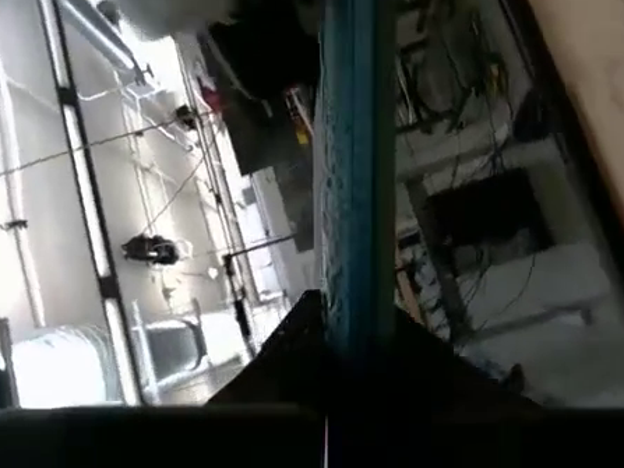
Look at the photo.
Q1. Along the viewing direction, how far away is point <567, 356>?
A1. About 2.86 m.

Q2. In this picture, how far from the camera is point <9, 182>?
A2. I'd estimate 3.29 m.

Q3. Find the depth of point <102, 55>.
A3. Somewhere near 4.39 m.

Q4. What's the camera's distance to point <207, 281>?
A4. I'd estimate 4.74 m.

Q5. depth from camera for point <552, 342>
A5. The camera is 2.99 m from point <552, 342>.

